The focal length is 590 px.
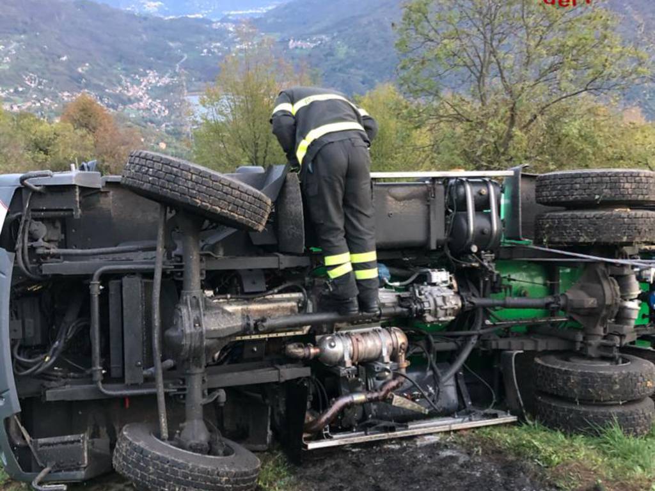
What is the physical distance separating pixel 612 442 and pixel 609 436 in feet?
0.26

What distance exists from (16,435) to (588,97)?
64.2 ft

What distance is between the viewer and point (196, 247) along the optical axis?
3.06m

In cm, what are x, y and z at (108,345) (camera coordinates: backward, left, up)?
(-333, 123, -56)

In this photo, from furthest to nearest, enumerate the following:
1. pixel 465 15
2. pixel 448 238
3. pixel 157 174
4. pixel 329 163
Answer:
pixel 465 15 → pixel 448 238 → pixel 329 163 → pixel 157 174

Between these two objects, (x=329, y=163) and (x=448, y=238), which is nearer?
(x=329, y=163)

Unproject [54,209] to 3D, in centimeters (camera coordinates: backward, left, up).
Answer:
(-313, 144, 19)

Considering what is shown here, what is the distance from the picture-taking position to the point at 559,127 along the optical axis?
18.5 metres

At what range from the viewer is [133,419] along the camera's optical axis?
135 inches

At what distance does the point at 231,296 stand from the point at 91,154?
38241 millimetres

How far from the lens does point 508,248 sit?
4402 mm

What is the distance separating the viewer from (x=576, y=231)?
3.94 m

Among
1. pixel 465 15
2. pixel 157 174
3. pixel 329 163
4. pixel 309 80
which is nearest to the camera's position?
pixel 157 174

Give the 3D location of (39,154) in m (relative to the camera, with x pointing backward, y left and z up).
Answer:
(-34.12, 16.53, 5.24)

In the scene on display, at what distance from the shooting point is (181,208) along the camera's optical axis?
2945mm

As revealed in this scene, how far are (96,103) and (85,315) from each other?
5284cm

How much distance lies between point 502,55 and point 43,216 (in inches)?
777

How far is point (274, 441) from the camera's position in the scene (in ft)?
13.2

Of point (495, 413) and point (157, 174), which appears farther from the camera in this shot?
point (495, 413)

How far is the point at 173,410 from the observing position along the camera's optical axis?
11.4ft

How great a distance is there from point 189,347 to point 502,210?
98.8 inches

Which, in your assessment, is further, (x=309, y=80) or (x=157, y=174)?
(x=309, y=80)

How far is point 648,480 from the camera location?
3.38m
